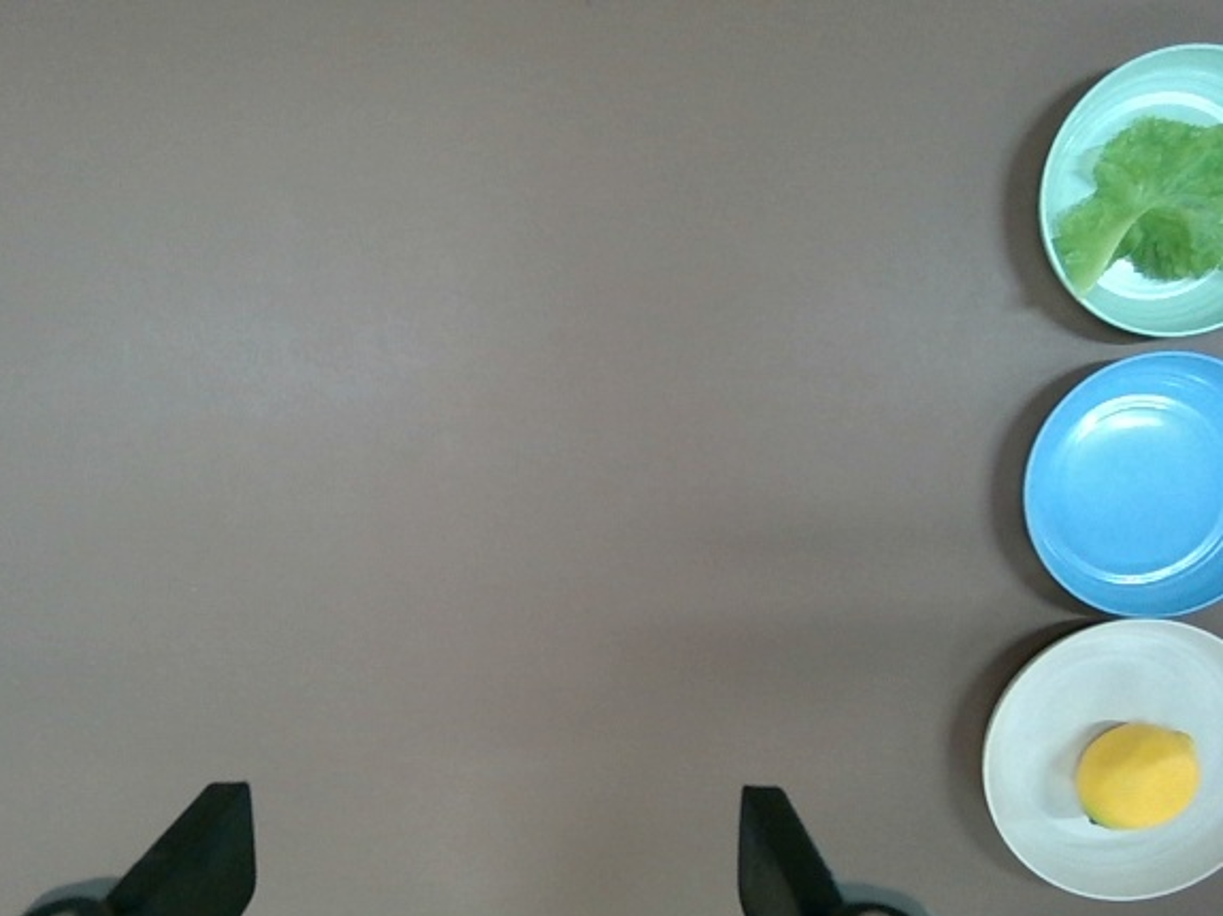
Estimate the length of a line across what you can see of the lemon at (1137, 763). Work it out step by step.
True span: about 7.7 cm
Opposite edges: (1137, 723), (1137, 829)
Span in the image = 829 - 723 = 106 px
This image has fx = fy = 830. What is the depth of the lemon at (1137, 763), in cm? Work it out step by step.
Distance from the camera = focal length * true span / span in the image = 830 * 7.7 / 106 = 60.3 cm
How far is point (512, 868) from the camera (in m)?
0.668
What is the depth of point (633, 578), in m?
0.639
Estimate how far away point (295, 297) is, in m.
0.619
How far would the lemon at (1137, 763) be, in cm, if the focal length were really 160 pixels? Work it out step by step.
Distance from the camera = focal length * true span / span in the image = 160 * 7.7 / 106 = 11.6 cm
